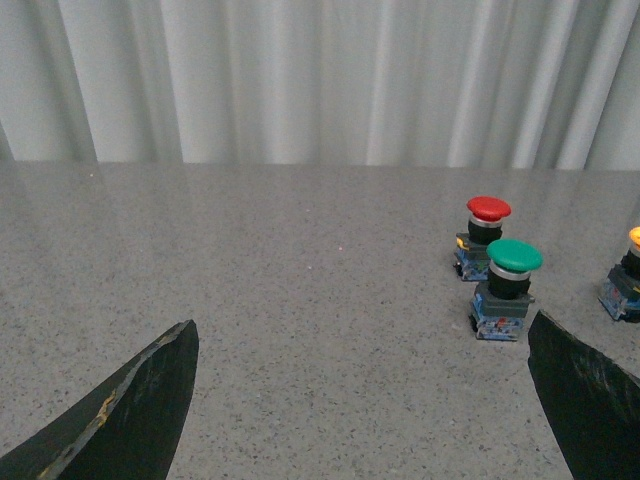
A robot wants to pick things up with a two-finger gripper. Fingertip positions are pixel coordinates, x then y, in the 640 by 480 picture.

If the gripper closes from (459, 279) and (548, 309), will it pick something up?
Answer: Yes

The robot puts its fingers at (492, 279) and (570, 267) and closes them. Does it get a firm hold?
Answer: No

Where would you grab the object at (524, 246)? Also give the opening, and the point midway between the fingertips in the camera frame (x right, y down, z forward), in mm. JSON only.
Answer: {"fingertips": [[466, 273], [549, 296]], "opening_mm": 60, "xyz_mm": [142, 29, 304]}

